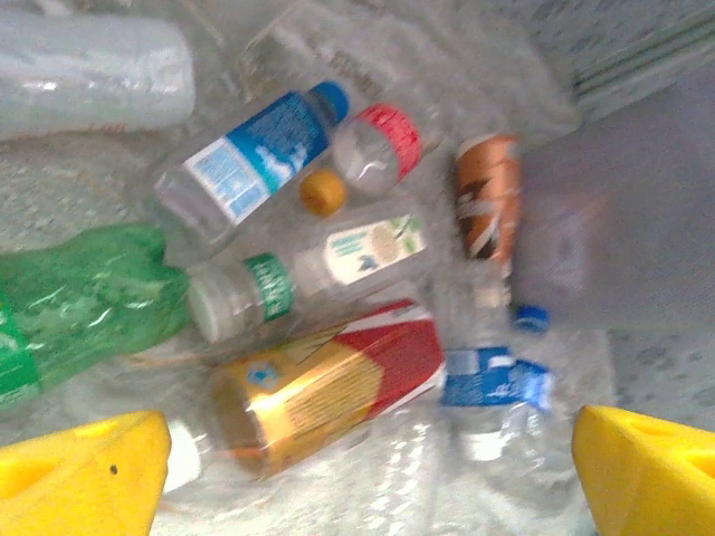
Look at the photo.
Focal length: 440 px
What's the distance from my viewpoint to the spot at pixel (267, 96)? Answer: 26 cm
Am I right that the red-and-gold bottle seen at (335, 385) is closer to the camera than the orange-brown bottle seen at (488, 207), or not? Answer: Yes
At what distance from the camera does the crumpled green bottle seen at (78, 302) appear? Answer: 17 cm
Can you tell if the orange cap seen at (324, 192) is closer to the camera than the larger blue-capped bottle seen at (251, 162)? Answer: No
Using depth, how far is the spot at pixel (74, 76) from the spot at pixel (287, 145)? Answer: 11 cm
Let me check the distance from the red-labelled bottle seen at (380, 140) to the small blue-labelled bottle seen at (497, 391). Answer: 21 cm
For my depth test, please say which of the spot at pixel (550, 219) and the red-labelled bottle seen at (380, 140) is the farther object. Answer: The spot at pixel (550, 219)
